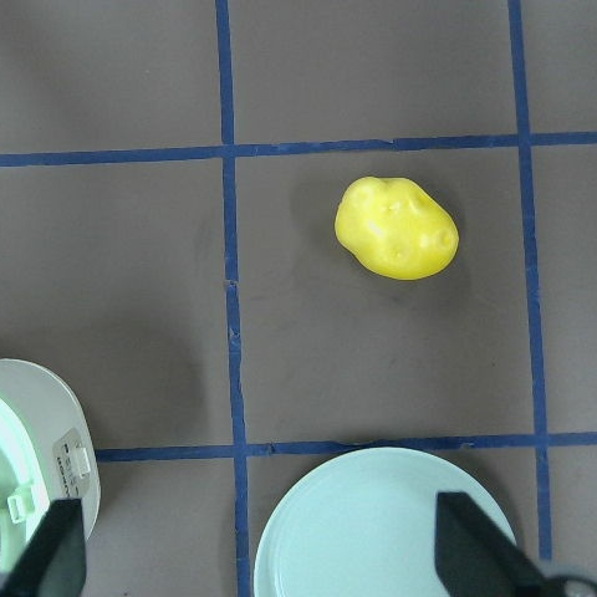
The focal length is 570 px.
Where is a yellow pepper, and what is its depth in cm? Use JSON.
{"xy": [399, 233], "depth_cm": 41.5}
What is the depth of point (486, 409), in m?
0.457
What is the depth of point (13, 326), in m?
0.463
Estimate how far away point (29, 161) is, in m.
0.468
